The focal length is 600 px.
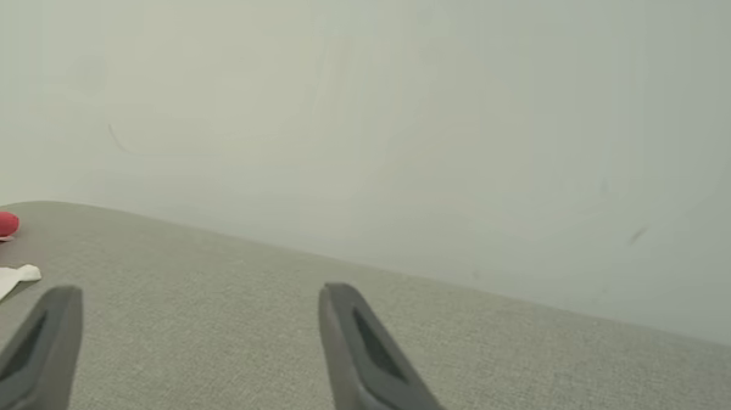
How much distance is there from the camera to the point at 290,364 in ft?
1.10

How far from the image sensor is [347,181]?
618 mm

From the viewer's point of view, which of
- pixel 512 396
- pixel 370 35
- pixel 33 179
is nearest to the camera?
pixel 512 396

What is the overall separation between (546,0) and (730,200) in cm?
20.3

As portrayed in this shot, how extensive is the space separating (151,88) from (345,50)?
0.24 m

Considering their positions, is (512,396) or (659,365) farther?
(659,365)

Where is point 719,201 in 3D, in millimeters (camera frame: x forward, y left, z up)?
(516, -260, 1)

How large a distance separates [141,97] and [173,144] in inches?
2.63

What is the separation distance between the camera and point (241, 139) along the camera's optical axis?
64.6cm

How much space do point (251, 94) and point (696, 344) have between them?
0.43 meters

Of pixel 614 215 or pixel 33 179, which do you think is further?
pixel 33 179

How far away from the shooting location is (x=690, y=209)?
52.5 cm

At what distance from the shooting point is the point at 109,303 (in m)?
0.38

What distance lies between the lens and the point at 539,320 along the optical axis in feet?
1.37

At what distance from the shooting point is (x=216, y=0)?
601 mm

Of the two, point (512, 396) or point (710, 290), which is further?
point (710, 290)

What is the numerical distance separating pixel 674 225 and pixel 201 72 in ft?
1.49

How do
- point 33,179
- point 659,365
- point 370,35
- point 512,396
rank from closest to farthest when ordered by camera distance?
point 512,396 → point 659,365 → point 370,35 → point 33,179

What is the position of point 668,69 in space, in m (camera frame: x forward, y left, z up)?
(0.497, -0.215, 0.097)

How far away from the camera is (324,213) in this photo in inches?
25.23

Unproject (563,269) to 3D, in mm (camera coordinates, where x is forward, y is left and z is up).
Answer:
(576, -169, -58)

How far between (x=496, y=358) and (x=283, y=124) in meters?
0.35

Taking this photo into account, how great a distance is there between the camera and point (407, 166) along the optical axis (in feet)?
1.94
